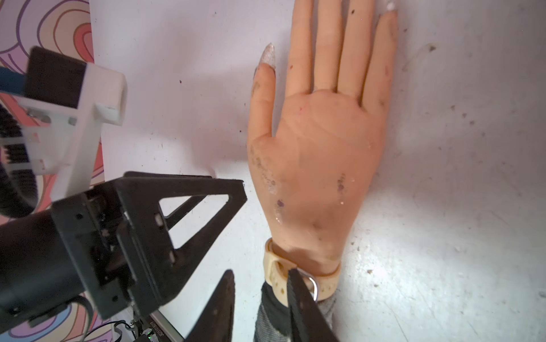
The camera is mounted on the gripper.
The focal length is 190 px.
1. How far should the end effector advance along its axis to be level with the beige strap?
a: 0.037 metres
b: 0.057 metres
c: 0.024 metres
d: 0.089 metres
c: 0.024 metres
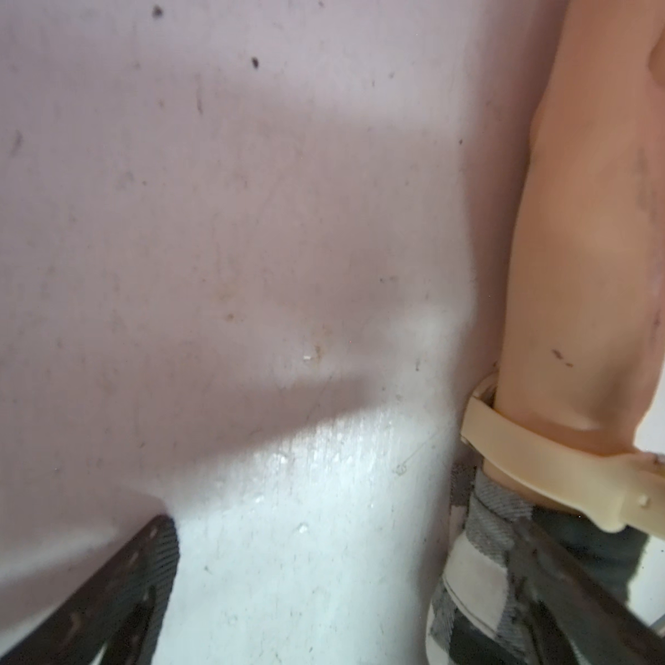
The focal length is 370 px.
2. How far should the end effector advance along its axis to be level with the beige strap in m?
0.012 metres
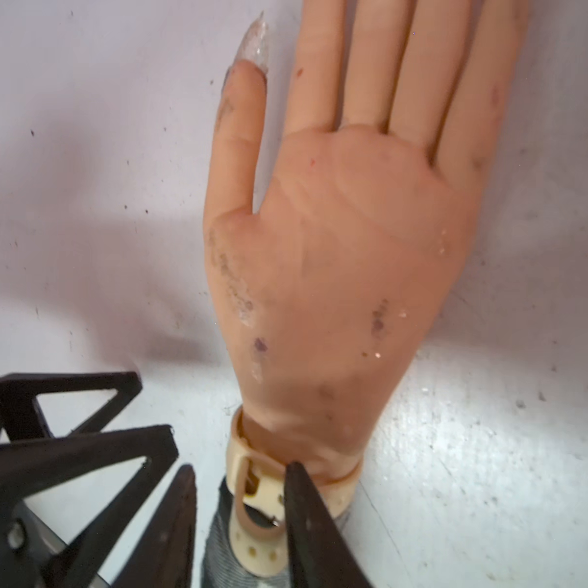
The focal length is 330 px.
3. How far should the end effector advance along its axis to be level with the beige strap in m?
0.018 metres
